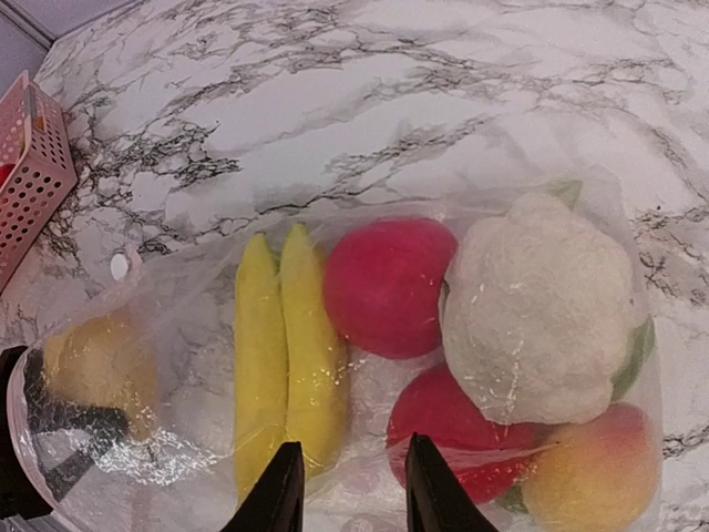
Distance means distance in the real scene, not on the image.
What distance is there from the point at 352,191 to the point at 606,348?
0.19 meters

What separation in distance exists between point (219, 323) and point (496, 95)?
0.27 meters

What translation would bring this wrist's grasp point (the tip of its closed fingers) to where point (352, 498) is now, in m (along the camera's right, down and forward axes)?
(0.002, 0.099, 0.119)

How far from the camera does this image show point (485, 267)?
15.6cm

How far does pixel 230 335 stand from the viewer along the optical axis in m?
0.26

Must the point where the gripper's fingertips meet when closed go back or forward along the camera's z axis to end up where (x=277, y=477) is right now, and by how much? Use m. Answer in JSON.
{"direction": "back", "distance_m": 0.021}

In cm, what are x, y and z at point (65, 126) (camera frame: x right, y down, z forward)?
(-37.4, -18.1, 39.2)

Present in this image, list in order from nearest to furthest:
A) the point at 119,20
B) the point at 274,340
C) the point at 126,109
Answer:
the point at 274,340
the point at 126,109
the point at 119,20

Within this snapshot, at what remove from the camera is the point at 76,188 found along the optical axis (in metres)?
0.35

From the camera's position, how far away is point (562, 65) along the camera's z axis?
0.817 feet

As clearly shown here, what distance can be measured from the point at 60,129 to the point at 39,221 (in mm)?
126

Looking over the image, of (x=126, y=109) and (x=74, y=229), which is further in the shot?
(x=126, y=109)

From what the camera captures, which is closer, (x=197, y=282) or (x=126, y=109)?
(x=197, y=282)

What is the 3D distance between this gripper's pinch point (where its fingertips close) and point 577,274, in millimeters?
112

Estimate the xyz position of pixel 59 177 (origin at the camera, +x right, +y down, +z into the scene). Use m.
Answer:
(-0.308, -0.091, 0.323)

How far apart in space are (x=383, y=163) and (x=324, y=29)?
6.44 inches

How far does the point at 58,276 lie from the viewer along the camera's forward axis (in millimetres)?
328

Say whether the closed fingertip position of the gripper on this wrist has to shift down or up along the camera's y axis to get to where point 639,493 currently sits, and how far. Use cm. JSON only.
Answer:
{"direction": "down", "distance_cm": 5.6}

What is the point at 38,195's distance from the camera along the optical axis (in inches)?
12.40

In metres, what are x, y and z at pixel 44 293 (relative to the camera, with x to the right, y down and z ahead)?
(-0.333, 0.033, 0.330)

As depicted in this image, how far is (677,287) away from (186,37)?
529mm

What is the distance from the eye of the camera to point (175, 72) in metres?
0.35

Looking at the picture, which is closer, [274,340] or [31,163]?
[274,340]

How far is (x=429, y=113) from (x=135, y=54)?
1.266 feet

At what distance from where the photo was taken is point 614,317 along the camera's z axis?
13.2 centimetres

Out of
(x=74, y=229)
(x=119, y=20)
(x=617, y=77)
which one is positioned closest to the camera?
(x=617, y=77)

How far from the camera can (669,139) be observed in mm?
214
